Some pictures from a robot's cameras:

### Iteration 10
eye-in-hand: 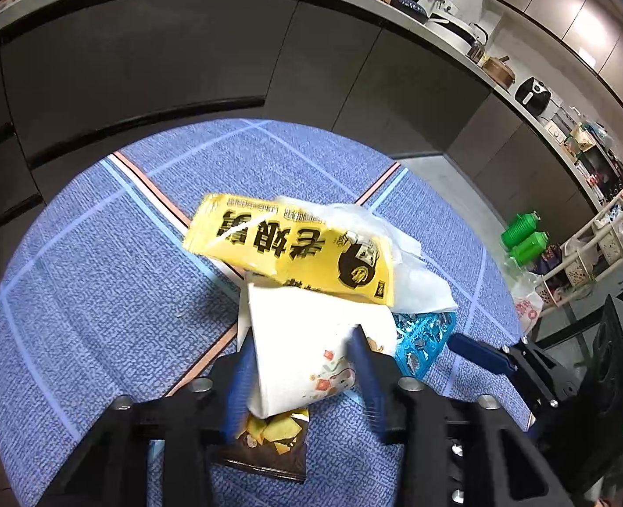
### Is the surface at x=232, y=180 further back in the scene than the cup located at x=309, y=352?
Yes

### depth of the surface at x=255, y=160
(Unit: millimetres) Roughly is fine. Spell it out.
Two hundred sixty-two millimetres


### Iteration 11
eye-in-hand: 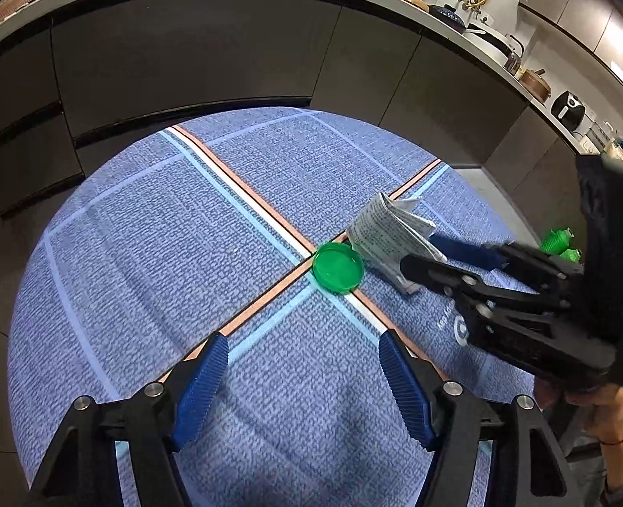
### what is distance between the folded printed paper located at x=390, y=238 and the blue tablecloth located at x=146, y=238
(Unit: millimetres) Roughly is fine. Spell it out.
One hundred seventy-four millimetres

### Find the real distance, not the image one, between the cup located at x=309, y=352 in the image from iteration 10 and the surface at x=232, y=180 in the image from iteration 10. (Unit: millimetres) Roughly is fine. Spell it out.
One hundred eighty-three millimetres

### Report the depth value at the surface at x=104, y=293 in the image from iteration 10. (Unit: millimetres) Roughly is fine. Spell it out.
One hundred forty-five millimetres

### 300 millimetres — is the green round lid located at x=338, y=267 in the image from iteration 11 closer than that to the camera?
Yes

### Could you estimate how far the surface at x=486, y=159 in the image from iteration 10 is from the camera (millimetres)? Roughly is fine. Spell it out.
One thousand six hundred forty-three millimetres

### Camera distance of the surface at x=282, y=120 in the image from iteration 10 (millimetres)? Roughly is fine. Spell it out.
Eight hundred fourteen millimetres

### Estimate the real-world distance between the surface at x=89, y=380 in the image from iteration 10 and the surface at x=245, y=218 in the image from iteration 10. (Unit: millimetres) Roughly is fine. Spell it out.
One hundred forty-three millimetres

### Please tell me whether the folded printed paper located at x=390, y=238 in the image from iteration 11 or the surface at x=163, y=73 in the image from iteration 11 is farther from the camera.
The surface at x=163, y=73 in the image from iteration 11

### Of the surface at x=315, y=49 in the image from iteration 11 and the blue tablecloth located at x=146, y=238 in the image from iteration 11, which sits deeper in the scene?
The surface at x=315, y=49 in the image from iteration 11

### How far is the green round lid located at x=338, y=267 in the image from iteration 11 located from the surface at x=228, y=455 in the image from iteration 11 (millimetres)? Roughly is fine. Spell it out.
One hundred forty-seven millimetres

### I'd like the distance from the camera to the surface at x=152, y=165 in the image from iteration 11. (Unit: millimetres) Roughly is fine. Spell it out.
Two hundred seven millimetres

